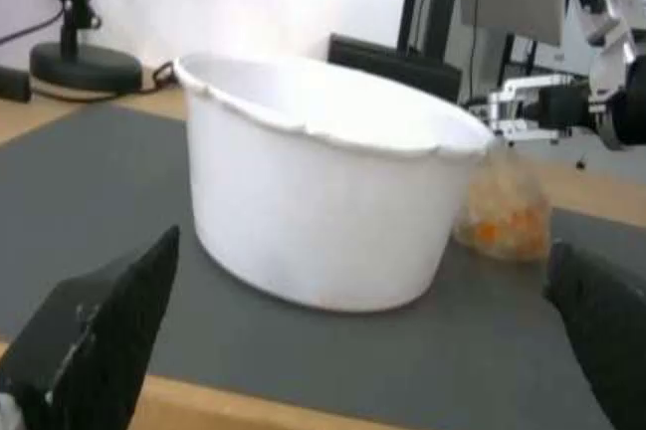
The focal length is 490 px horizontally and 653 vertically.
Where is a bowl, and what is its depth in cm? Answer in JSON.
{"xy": [325, 197], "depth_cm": 28.7}
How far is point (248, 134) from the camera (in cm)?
27.8
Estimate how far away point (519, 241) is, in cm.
42.9
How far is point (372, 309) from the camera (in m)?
0.34
